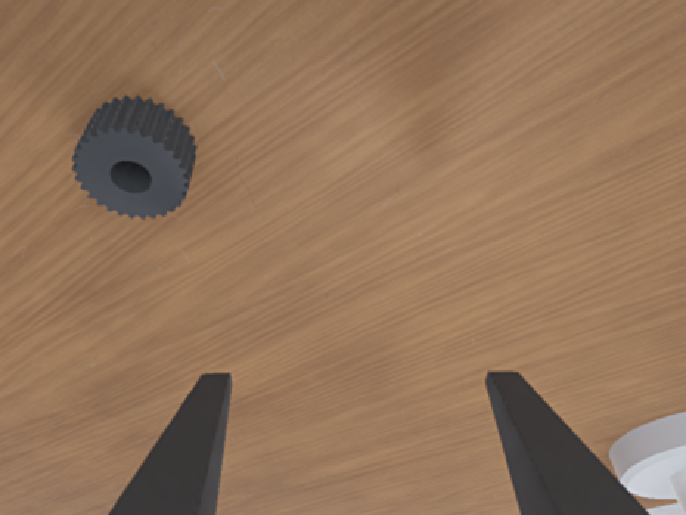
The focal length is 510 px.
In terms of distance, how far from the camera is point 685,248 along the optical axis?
19.5 centimetres

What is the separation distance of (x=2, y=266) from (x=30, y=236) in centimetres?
2.2

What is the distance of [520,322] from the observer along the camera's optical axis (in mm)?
223

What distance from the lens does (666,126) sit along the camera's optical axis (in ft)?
0.51

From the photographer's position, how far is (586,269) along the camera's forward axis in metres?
0.20

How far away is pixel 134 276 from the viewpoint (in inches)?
7.38

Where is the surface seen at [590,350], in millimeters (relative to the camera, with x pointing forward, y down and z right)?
(242, 43, 114)

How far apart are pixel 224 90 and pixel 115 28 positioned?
1.18 inches

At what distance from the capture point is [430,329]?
0.22 metres

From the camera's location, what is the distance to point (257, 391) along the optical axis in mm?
254

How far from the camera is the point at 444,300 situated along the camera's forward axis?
0.21 metres

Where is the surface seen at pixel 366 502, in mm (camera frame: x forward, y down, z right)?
(382, 185, 17)

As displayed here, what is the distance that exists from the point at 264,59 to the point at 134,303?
0.12 metres
